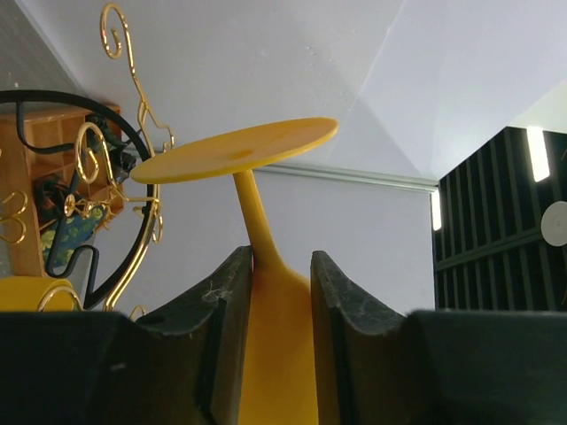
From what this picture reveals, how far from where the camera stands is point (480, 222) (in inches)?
96.93

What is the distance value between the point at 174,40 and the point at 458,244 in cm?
264.8

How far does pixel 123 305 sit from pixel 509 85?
98.5 cm

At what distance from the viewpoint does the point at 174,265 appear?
0.917 meters

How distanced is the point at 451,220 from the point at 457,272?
0.428 meters

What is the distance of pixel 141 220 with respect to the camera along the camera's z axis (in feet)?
3.097

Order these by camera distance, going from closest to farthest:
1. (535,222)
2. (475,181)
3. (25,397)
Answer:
(25,397) < (535,222) < (475,181)

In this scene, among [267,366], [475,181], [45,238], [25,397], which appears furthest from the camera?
[475,181]

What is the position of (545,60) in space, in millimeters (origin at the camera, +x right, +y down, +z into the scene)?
(448, -262, 587)

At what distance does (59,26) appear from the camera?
589 millimetres

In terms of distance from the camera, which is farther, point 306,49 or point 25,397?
point 306,49

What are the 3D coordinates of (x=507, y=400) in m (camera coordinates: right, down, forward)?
(0.019, 0.016, 0.029)

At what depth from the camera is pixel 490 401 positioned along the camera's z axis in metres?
0.029

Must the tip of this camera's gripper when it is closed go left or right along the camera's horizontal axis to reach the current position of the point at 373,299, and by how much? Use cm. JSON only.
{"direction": "right", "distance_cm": 2.5}

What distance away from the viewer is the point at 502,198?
2.280 metres

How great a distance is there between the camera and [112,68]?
68.3cm

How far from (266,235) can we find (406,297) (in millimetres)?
916

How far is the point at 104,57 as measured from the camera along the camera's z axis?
0.658 metres

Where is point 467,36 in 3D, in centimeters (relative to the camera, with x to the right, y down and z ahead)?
(29.6, -28.6, 55.3)

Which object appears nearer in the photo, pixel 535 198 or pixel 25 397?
pixel 25 397

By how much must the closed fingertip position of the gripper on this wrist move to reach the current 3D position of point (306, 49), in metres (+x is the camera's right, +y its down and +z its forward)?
(0.042, -0.306, 0.456)

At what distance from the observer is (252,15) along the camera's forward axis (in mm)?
547

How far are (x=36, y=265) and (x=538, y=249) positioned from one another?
2372 millimetres

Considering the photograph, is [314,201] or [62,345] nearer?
[62,345]

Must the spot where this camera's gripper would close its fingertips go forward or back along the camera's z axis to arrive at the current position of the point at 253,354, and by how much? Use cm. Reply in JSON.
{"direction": "back", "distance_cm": 2.0}

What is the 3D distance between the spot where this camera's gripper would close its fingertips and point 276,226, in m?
0.831
